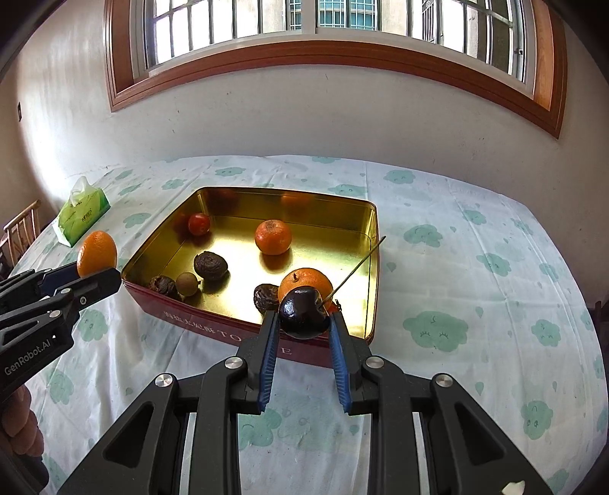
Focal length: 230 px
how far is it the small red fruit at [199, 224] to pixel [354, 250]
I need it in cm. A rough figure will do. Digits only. 20
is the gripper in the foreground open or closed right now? it's partly closed, with its two fingertips pinched around something.
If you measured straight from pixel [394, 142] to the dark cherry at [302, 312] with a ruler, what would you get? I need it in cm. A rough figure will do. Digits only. 57
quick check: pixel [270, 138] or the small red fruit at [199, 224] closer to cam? small red fruit at [199, 224]
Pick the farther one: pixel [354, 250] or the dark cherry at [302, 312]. pixel [354, 250]
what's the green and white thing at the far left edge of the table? a pack of tissues
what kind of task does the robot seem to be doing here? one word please sorting
